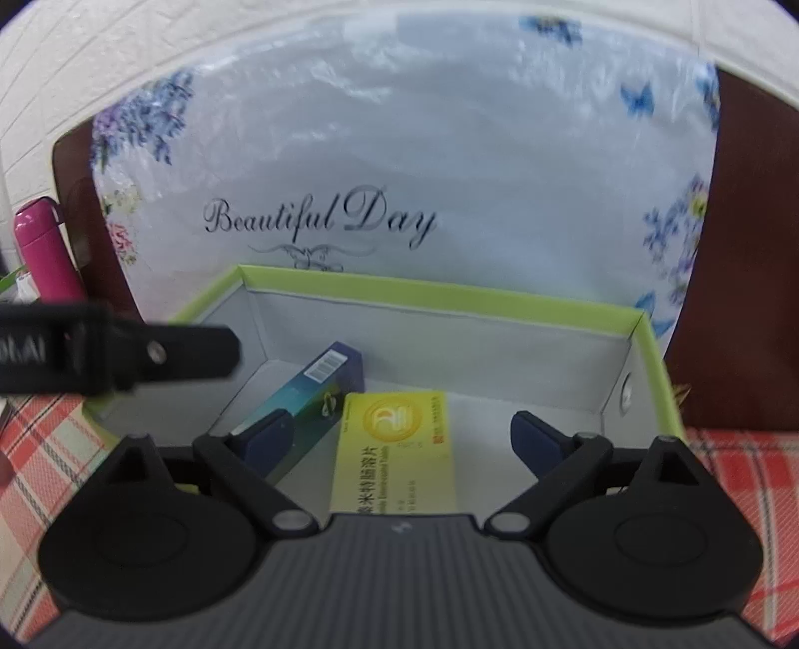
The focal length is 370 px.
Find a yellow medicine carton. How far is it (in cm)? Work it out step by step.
Position in the image: (395, 449)
Opposite edges: (337, 455), (451, 452)
Size in the image = √((451 - 337)² + (455 - 452)²) = 114 px
True size ≈ 6.6 cm
Depth = focal length × true size / size in the image = 370 × 6.6 / 114 = 21.4 cm
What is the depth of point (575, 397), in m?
0.225
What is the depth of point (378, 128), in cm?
17.9
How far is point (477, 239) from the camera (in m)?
0.198
